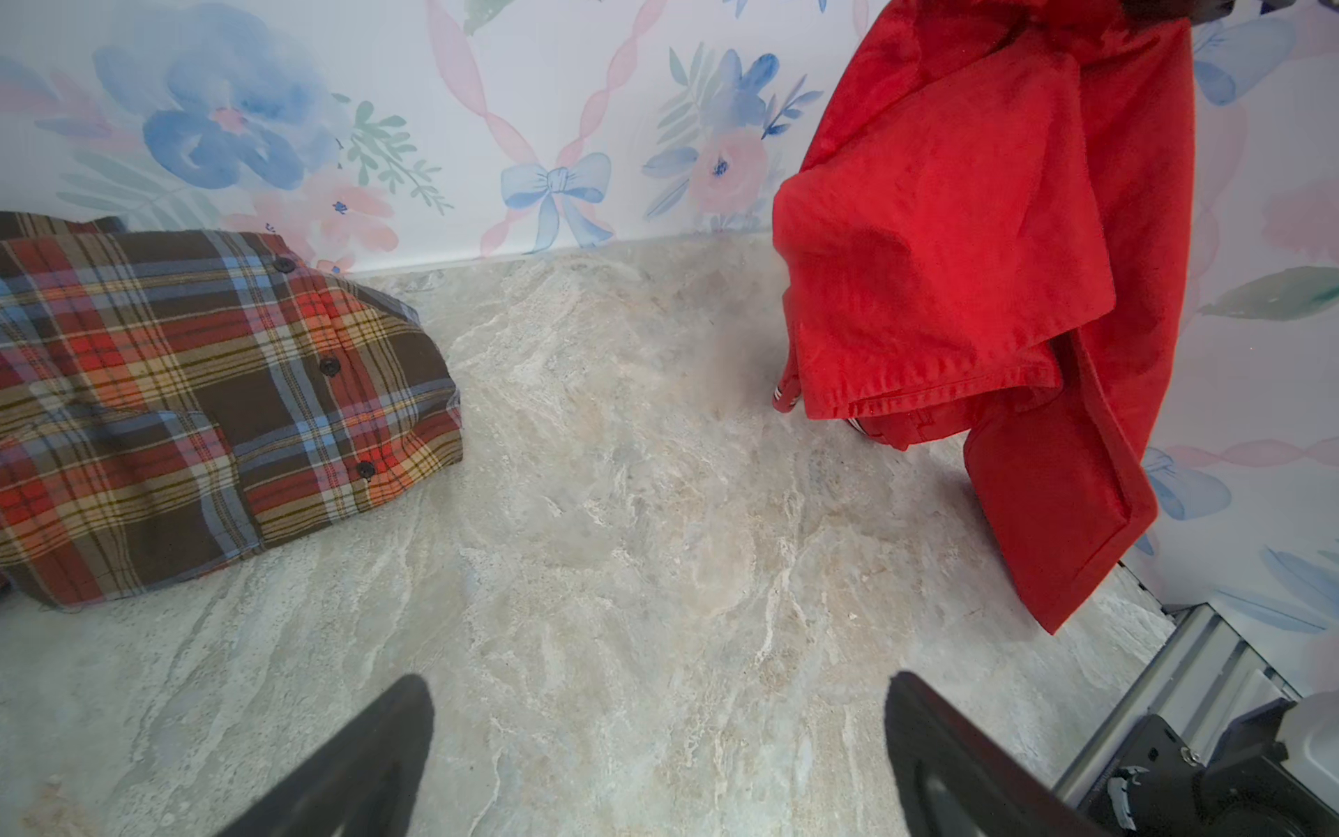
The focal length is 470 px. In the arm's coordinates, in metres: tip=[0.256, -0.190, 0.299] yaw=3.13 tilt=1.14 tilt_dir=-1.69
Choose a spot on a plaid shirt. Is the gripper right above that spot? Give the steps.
Plaid shirt: pixel (230, 399)
Spot straight below the gripper: (557, 783)
Gap right in the picture ≈ -0.251 m
Gap up in the picture ≈ 0.197 m
Picture right, in the arm's axes = (cos(yaw), sin(yaw)) = (cos(3.13), sin(3.13)) = (-1.000, 0.012)
Picture up, in the arm's axes = (-sin(yaw), cos(yaw)) = (-0.012, -1.000)
Move = gap right × picture right + gap up × picture up = -0.251 × (-1.000, 0.012) + 0.197 × (-0.012, -1.000) = (0.249, -0.200) m
New position = tip + move = (0.256, -0.190) + (0.249, -0.200) = (0.505, -0.390) m
Length of the move = √(0.249² + (-0.200)²) = 0.319 m
Lined up (within 0.02 m)? 0.319 ≥ 0.02, so no
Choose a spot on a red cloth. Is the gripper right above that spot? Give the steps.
Red cloth: pixel (983, 213)
Spot straight below the gripper: (557, 783)
Gap right in the picture ≈ 0.221 m
Gap up in the picture ≈ 0.269 m
Picture right, in the arm's axes = (cos(yaw), sin(yaw)) = (cos(3.13), sin(3.13)) = (-1.000, 0.012)
Picture up, in the arm's axes = (-sin(yaw), cos(yaw)) = (-0.012, -1.000)
Move = gap right × picture right + gap up × picture up = 0.221 × (-1.000, 0.012) + 0.269 × (-0.012, -1.000) = (-0.224, -0.266) m
New position = tip + move = (0.256, -0.190) + (-0.224, -0.266) = (0.032, -0.456) m
Length of the move = √((-0.224)² + (-0.266)²) = 0.348 m
Lined up (within 0.02 m)? 0.348 ≥ 0.02, so no
